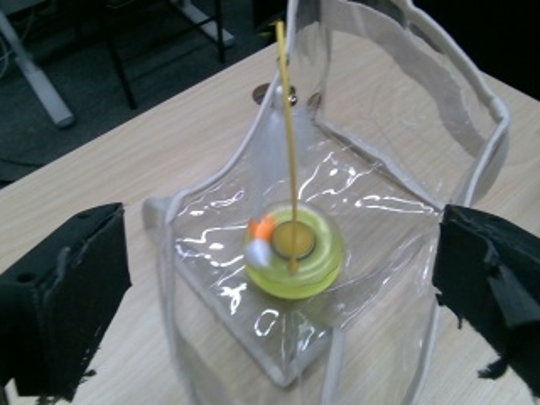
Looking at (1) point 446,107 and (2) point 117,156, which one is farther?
(2) point 117,156

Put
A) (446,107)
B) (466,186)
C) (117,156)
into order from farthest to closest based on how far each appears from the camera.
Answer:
(117,156) → (446,107) → (466,186)

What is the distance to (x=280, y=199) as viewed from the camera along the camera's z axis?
39.8 cm

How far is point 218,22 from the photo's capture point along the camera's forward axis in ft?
4.51

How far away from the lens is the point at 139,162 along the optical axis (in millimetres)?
429

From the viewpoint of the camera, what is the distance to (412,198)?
40.1cm

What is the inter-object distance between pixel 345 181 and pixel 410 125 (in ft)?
0.41

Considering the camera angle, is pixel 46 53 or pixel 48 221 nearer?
pixel 48 221

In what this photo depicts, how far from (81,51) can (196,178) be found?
153.3cm

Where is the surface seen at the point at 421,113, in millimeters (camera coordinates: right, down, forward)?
(190, -112, 474)

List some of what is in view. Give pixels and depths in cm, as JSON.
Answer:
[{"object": "bag", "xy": [361, 194], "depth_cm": 40.6}]

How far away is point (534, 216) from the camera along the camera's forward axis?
0.40 metres

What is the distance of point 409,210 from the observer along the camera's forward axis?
395 mm

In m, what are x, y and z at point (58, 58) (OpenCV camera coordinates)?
(-0.937, -0.639, 1.557)

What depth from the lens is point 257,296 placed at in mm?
337

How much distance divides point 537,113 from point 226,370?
483 mm

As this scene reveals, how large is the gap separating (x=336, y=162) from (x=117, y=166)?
0.26 m

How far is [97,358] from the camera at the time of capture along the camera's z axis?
0.31 metres
